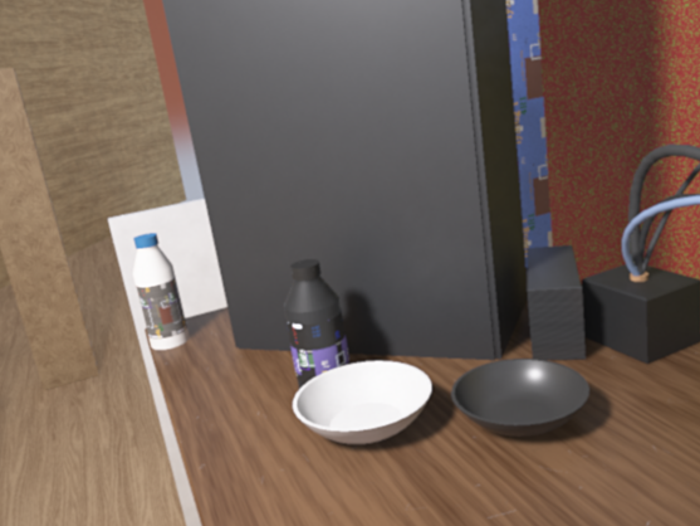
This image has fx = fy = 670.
The actual distance between the bottle at (314, 324) and the block at (554, 303) is close to 25 cm.
The camera depth at the block at (554, 303) is 68 cm.
Measured from the camera, the farther of the surface at (474, 81) and the surface at (517, 232) is the surface at (517, 232).
